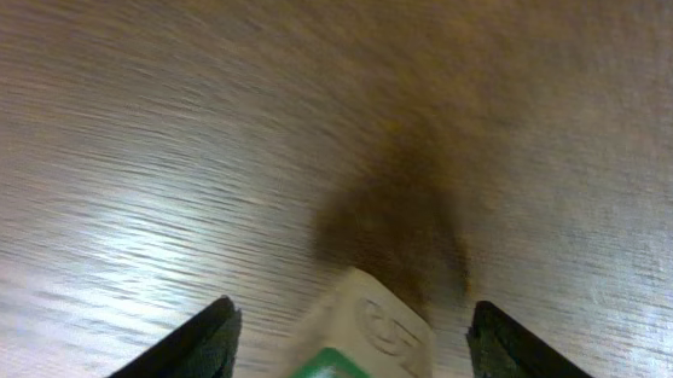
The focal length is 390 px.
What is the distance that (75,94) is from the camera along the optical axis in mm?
110

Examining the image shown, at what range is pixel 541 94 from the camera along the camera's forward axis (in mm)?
82

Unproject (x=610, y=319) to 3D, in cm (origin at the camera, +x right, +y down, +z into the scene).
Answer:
(6.8, 3.2, 9.5)

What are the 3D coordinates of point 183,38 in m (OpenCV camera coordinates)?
(-0.038, -0.037, 0.097)

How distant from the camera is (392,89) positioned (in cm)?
8.9

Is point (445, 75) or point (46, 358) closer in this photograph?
point (445, 75)

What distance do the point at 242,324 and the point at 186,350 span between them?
54 mm

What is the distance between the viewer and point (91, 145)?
11.4 centimetres

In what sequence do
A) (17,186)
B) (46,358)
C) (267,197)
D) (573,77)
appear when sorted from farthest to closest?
(46,358)
(17,186)
(267,197)
(573,77)

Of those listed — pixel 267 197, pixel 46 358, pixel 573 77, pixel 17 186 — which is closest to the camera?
pixel 573 77

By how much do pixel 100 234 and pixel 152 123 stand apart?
4.4cm

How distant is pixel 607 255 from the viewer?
0.090 metres

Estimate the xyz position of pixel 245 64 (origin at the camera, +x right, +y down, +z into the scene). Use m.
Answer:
(-0.022, -0.030, 0.095)

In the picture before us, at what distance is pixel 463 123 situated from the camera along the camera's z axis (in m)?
0.088

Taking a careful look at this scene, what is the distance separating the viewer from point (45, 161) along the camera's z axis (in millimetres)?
120

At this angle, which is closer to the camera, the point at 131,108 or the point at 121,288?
the point at 131,108

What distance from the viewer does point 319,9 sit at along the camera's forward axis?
87mm

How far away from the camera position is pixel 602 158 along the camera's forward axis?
8.3 cm

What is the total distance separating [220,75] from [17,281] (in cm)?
11.1

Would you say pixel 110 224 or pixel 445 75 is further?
pixel 110 224

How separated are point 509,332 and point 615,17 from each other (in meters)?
0.066

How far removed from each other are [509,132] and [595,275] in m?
0.042

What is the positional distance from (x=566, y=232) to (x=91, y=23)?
12.9 cm
